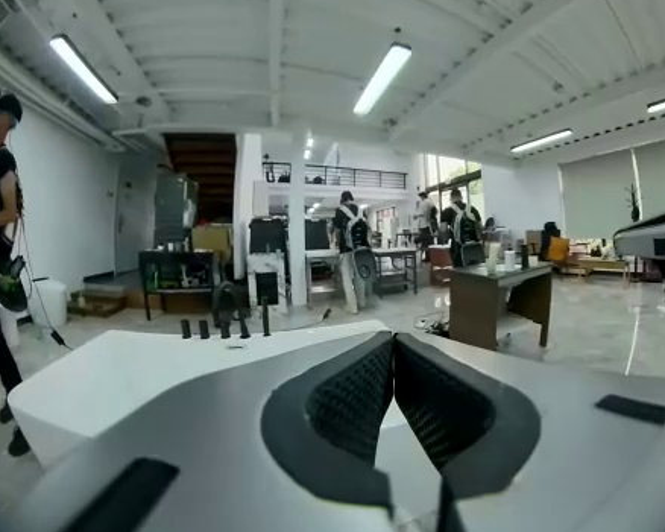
In this picture, how far from the camera is the surface at (322,281) (cm)?
=> 392
Which is farther away in this picture, the surface at (412,87) or the surface at (448,131)?
=> surface at (448,131)
Estimate the camera's range to the surface at (216,37). (in cm)
=> 147
What's the range from the camera to the surface at (330,268) (cm)?
=> 391
